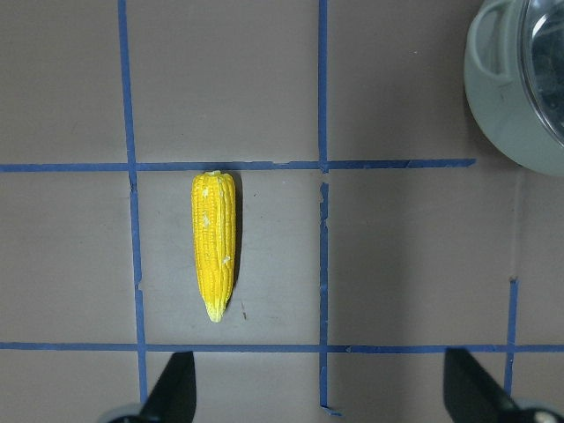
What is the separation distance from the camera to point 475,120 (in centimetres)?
48.6

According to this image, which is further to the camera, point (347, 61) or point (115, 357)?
point (115, 357)

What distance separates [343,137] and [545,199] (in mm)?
257

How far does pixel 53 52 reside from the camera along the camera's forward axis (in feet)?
1.61

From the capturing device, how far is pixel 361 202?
50.4 cm

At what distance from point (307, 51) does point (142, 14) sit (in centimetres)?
20.1

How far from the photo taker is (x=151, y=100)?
496 mm

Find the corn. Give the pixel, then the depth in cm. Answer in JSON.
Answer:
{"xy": [214, 242], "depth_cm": 47.2}

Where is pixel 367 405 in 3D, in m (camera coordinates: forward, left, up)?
(0.538, -0.110, -0.254)

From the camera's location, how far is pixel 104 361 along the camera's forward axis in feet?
1.78

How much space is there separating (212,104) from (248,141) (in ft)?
0.20

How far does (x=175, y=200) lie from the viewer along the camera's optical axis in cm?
51.2

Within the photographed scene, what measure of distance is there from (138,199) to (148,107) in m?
0.11

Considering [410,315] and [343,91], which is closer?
[343,91]

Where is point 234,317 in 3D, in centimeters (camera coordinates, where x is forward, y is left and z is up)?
(52.9, 6.4, -13.5)

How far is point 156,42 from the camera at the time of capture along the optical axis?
48.6cm

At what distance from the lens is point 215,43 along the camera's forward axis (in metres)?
0.48
